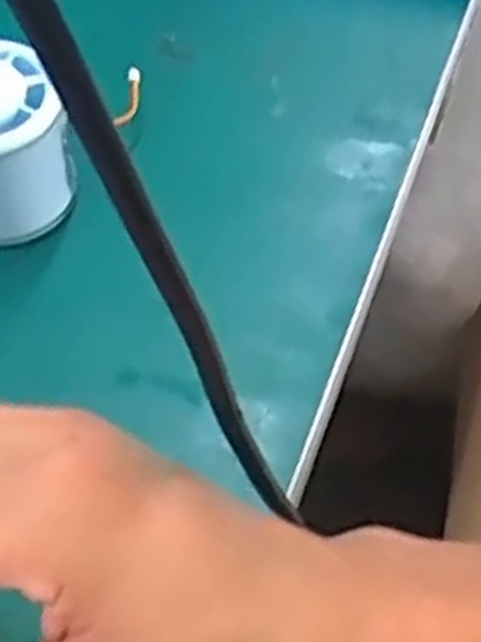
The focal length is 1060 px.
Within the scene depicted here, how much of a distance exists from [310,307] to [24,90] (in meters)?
0.133

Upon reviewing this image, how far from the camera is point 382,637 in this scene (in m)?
0.246

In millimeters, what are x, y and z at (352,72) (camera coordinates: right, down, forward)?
(49, -110, 480)

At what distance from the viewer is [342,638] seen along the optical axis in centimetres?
24.0

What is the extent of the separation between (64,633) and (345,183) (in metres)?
0.261

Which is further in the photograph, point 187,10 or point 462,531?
point 462,531

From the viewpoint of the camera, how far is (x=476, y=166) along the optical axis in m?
0.831

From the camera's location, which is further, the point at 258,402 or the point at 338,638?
the point at 258,402

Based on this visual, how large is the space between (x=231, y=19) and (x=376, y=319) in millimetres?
443

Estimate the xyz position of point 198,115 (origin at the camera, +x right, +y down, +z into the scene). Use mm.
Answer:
(-18, -88, 458)

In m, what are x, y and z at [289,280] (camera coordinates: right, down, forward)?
(0.019, -0.016, 0.416)

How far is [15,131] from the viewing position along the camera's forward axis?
38.0cm

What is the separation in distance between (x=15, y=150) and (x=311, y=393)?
0.137m

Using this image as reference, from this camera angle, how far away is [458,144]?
823 mm

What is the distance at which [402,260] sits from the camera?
856 mm

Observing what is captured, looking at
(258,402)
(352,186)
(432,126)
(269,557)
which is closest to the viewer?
(269,557)

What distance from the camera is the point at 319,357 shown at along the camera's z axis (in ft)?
1.276

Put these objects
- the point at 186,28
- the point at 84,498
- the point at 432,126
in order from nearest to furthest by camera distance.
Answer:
the point at 84,498, the point at 186,28, the point at 432,126

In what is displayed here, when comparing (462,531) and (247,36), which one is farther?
(462,531)

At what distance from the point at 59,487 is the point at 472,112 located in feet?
2.087

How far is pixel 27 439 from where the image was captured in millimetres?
235

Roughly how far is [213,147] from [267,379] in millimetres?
120

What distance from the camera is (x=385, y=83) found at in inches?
18.48
